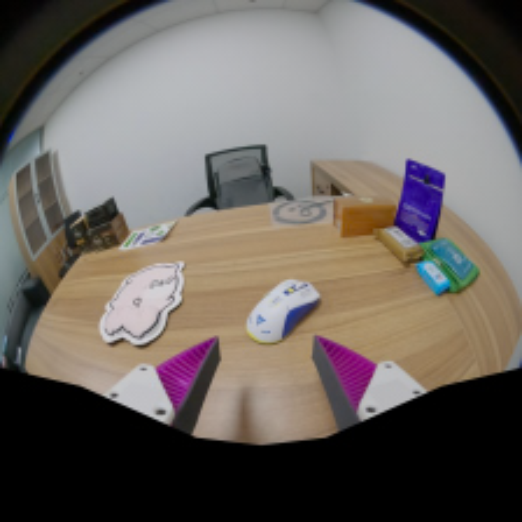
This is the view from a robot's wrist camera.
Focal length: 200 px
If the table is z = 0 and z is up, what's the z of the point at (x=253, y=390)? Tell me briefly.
The point at (x=253, y=390) is 0.0 cm above the table.

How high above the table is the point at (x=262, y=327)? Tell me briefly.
Measured up from the table, the point at (x=262, y=327) is at 2.1 cm.

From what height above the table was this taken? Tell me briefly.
The lens's height over the table is 24.7 cm.

